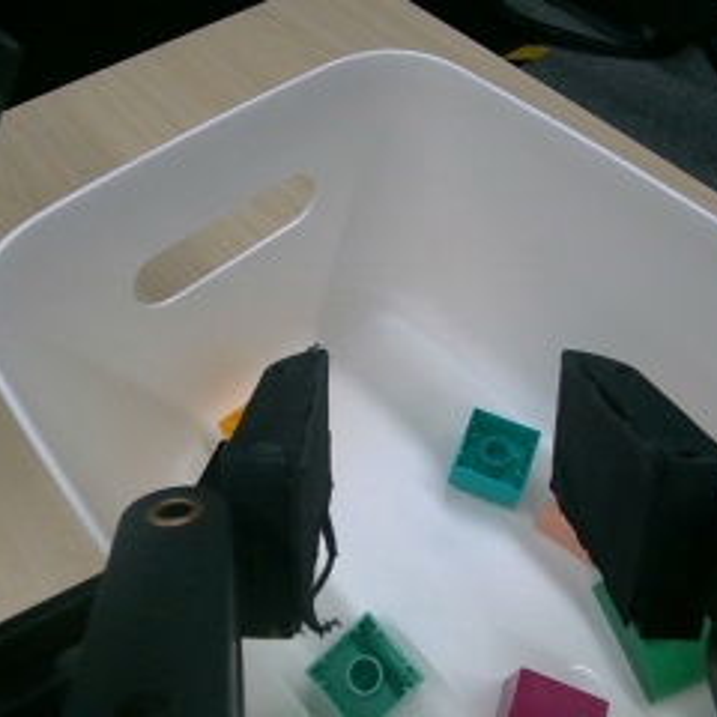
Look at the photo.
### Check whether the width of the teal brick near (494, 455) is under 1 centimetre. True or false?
False.

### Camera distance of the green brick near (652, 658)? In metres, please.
Approx. 0.248 metres.

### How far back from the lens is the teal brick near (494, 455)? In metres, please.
Approx. 0.296 metres.

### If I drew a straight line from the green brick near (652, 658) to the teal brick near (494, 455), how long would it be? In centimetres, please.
Approx. 10.1 centimetres.

